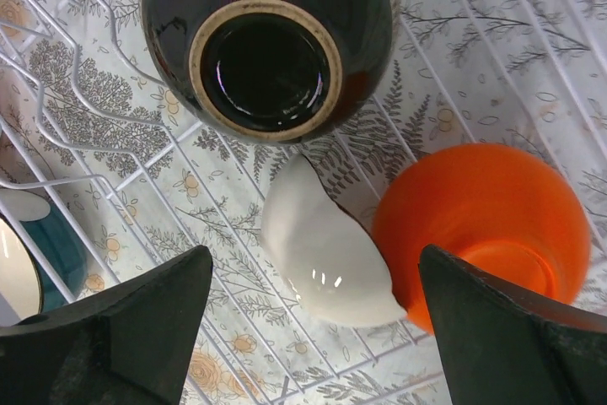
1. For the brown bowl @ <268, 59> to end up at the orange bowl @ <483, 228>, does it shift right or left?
Right
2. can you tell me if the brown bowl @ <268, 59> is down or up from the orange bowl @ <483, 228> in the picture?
Up
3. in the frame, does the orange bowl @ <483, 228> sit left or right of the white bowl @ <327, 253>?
Right
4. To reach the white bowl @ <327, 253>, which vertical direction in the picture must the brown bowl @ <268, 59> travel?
Down
